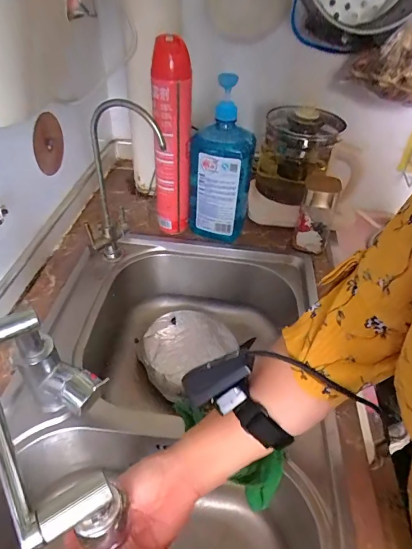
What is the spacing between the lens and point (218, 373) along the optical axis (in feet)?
1.100

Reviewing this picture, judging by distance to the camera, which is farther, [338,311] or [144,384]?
[144,384]

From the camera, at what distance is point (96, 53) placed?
60.8cm

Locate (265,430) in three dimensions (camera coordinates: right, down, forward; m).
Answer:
(0.055, 0.144, 0.328)

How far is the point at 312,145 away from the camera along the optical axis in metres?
0.682

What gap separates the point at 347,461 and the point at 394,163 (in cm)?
76.1

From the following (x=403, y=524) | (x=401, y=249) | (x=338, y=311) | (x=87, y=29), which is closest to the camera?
(x=401, y=249)

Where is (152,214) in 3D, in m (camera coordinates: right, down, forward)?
(-0.120, -0.135, 0.799)

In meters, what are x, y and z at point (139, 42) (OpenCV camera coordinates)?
(-0.116, -0.405, 0.625)

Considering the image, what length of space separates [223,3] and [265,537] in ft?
3.137

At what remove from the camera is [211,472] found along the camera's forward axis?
1.127ft

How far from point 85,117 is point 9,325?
20.52 inches

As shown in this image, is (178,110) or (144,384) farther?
(144,384)

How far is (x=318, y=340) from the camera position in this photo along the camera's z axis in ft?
1.055

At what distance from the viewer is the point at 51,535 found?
0.273 m

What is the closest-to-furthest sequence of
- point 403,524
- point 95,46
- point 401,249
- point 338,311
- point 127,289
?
point 401,249, point 338,311, point 403,524, point 95,46, point 127,289

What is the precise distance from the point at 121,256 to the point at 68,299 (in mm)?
136

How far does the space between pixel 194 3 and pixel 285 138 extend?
309 mm

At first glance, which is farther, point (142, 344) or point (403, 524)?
point (142, 344)

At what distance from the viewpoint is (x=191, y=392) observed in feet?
1.123

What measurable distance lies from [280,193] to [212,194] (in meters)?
0.235

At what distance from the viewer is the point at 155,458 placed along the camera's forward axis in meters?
0.359

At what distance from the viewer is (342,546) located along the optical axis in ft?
1.210
